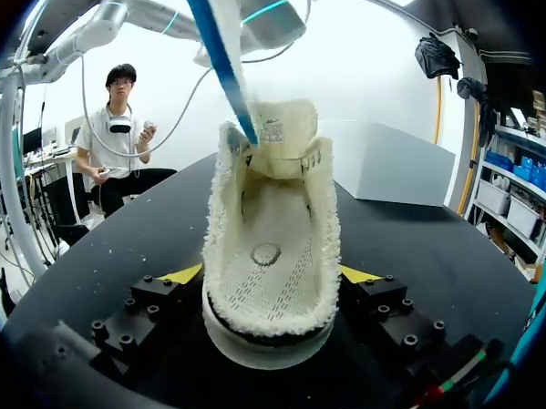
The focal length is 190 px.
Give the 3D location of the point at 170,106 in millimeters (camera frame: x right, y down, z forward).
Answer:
(-789, -759, 1189)

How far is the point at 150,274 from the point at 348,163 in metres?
0.371

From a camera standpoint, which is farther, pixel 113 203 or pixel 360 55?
pixel 360 55

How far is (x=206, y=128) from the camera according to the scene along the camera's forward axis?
128.9 centimetres

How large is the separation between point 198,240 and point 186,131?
4.576 ft

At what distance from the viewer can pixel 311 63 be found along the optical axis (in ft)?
3.521

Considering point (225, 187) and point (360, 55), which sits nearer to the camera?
point (225, 187)

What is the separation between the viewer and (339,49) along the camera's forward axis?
1.014 metres

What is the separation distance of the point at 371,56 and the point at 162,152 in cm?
185.1

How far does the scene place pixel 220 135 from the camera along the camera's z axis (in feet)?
0.394

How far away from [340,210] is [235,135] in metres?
0.196

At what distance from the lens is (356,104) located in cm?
117.2

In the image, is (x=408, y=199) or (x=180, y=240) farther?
(x=408, y=199)

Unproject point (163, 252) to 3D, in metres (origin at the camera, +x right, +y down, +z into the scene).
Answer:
(-0.097, 0.043, 0.147)

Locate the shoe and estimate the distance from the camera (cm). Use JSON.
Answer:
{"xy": [269, 257], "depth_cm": 14.1}

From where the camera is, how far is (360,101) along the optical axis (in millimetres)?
1160

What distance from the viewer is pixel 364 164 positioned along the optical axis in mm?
301

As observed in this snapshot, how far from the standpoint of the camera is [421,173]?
30.6 cm
